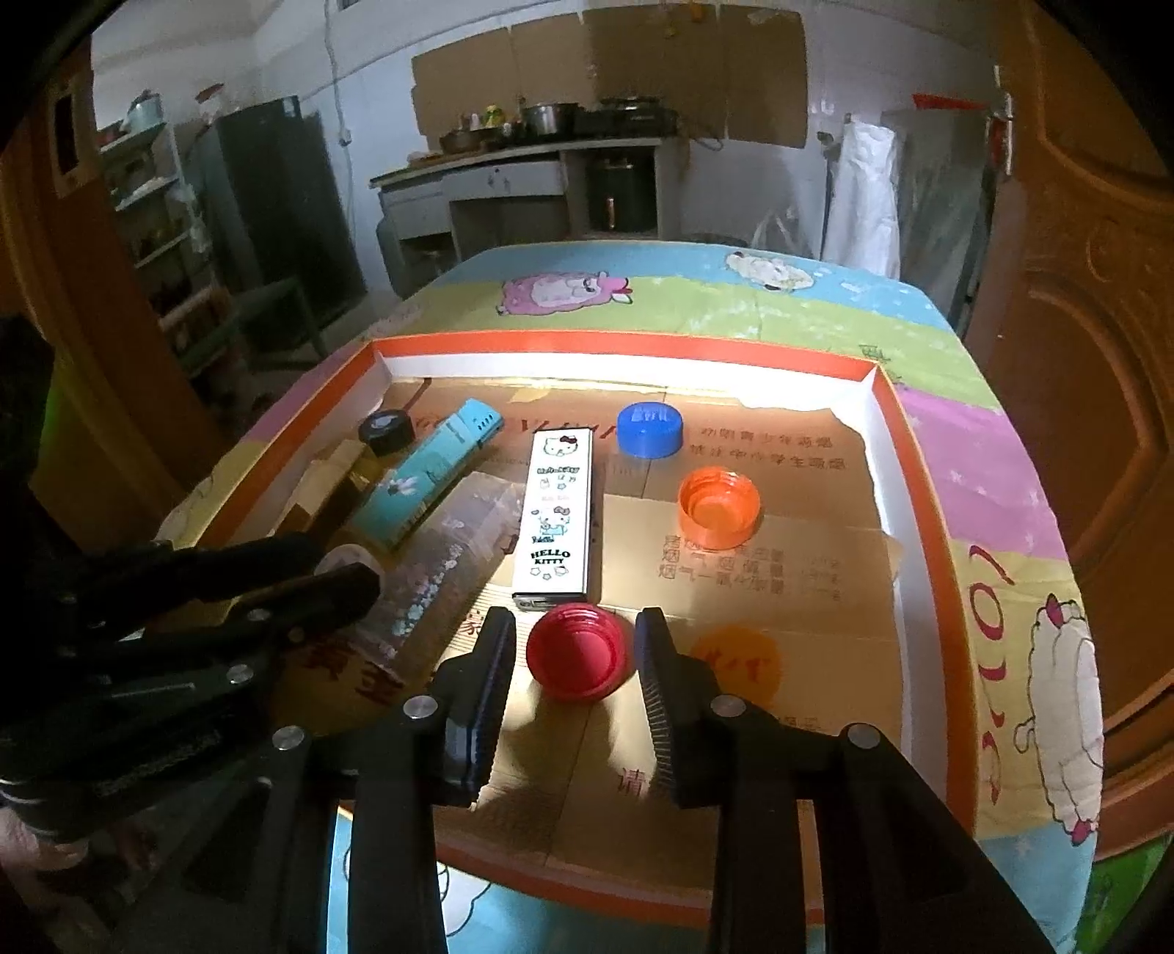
Question: The blue cap at (649, 429) stays where it is. Does the shallow orange-rimmed box at (917, 470) need to be moved left or right to reach it? Answer in JSON.
Answer: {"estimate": "left"}

Question: Consider the orange cap at (718, 509). Is the teal box at (425, 477) to its right or its left in the image? Answer in JSON.
Answer: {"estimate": "left"}

Question: Does the black cap at (387, 432) have to move left or right to be centred horizontally in the picture? Answer in JSON.
Answer: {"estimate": "right"}

Question: Picture-wise, does getting the red cap at (579, 653) to the orange cap at (718, 509) require moving it down or up? Answer in JSON.
Answer: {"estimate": "up"}

Question: Is the blue cap at (649, 429) under 65 mm wide? Answer in JSON.
Answer: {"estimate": true}

Question: In camera terms, the target is the orange cap at (718, 509): what left/right, up/down and forward/back move should the Hello Kitty box at (559, 506) make to get there? I need it in millimeters. Positive means left and down and forward. Answer in JSON.
Answer: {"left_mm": -58, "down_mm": 1, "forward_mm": -2}

